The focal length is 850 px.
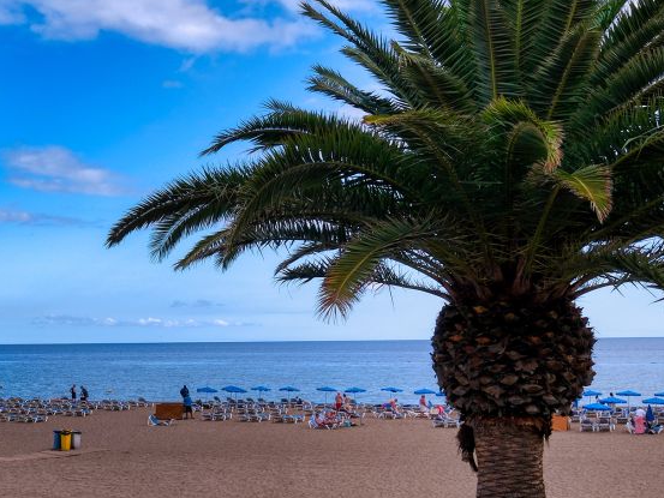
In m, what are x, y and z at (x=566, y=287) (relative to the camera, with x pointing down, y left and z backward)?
(0.28, -1.47, -5.94)

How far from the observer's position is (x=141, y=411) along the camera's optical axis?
4311 centimetres

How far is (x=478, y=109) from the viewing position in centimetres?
612

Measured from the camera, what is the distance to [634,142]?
17.8ft

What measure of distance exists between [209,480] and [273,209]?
54.6 ft

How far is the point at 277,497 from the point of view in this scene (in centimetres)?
1909

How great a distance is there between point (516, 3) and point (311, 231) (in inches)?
82.6

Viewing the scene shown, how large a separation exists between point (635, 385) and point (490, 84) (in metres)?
80.0

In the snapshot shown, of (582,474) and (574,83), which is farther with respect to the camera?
(582,474)

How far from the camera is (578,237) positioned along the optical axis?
18.9 feet

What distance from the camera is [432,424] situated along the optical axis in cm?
3879

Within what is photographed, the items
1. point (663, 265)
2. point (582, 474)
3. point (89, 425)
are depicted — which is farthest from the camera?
point (89, 425)

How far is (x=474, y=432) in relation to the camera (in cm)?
576

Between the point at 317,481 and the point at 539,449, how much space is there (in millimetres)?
16720

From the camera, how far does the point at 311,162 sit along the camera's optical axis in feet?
17.6

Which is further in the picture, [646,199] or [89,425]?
[89,425]

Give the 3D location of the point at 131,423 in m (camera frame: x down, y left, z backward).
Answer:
(7.62, 8.74, -35.91)

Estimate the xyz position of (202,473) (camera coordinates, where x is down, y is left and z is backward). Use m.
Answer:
(6.02, 3.45, -22.14)

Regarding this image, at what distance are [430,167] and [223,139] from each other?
1.97 metres

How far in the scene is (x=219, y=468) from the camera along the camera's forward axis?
23.2 metres

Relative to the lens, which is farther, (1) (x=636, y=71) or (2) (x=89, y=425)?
(2) (x=89, y=425)

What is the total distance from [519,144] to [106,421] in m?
33.8

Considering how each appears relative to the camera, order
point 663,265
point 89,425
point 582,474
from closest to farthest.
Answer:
point 663,265
point 582,474
point 89,425
